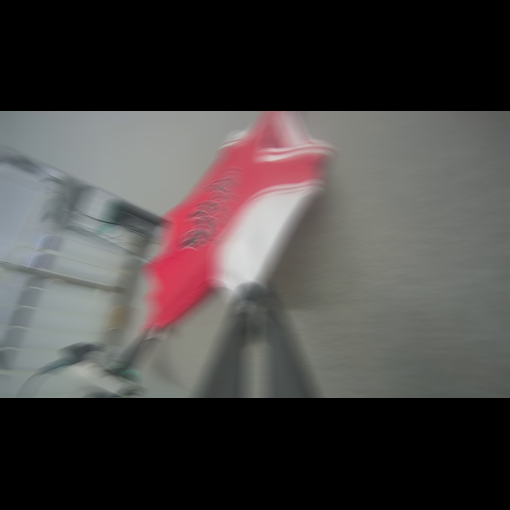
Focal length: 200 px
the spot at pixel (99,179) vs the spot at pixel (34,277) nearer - the spot at pixel (99,179)
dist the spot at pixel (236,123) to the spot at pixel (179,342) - 693 millimetres
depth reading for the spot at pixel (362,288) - 148 millimetres
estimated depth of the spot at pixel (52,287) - 1676 millimetres
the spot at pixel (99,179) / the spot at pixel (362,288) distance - 1053 millimetres
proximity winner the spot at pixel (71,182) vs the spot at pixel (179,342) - the spot at pixel (179,342)
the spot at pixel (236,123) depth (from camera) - 642 millimetres
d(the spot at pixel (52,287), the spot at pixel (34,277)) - 149 millimetres
